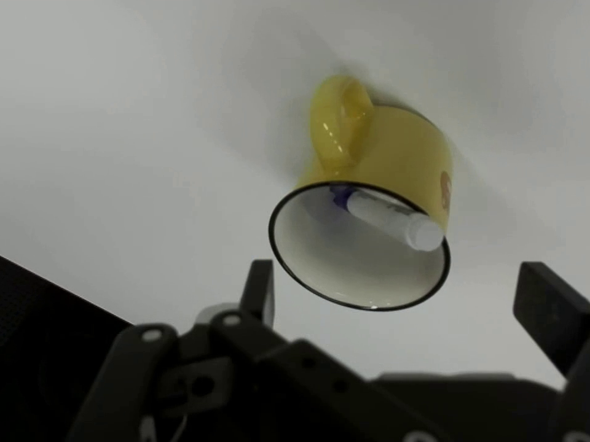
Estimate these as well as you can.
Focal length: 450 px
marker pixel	(385, 216)
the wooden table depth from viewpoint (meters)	wooden table not found
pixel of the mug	(405, 148)
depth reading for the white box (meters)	not in frame
